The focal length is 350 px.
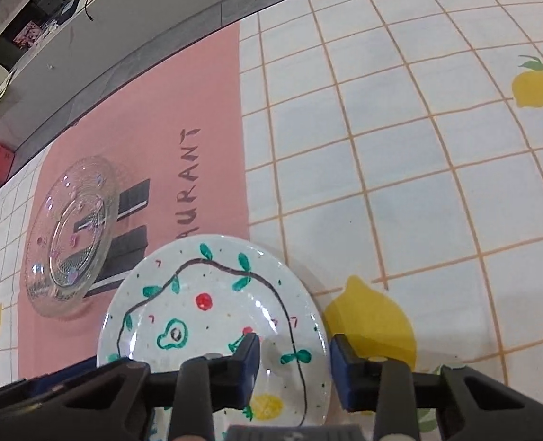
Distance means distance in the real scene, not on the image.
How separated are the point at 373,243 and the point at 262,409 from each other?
0.10 m

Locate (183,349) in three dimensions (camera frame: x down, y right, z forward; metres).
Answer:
(0.067, -0.047, 0.175)

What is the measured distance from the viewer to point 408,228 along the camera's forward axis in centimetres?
17.1

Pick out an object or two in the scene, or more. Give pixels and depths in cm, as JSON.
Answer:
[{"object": "worktop", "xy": [466, 167], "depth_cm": 16.9}, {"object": "painted white plate", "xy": [210, 332], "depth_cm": 17.2}]

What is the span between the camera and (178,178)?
256 mm

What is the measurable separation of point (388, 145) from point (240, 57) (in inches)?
6.37

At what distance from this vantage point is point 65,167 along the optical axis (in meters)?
0.36

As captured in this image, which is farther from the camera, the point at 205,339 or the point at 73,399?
the point at 205,339

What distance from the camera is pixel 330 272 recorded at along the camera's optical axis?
0.595ft

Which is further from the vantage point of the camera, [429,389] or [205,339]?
[205,339]

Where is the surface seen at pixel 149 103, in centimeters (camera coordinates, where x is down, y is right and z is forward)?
(-11.4, -11.8, 31.7)

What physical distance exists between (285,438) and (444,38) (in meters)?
0.26

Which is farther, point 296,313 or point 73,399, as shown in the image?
point 296,313

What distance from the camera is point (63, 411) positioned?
0.186 feet

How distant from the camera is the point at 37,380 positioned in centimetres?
16.1

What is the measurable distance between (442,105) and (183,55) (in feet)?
0.84

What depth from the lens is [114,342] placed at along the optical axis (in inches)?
7.41

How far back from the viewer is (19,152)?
5.062ft
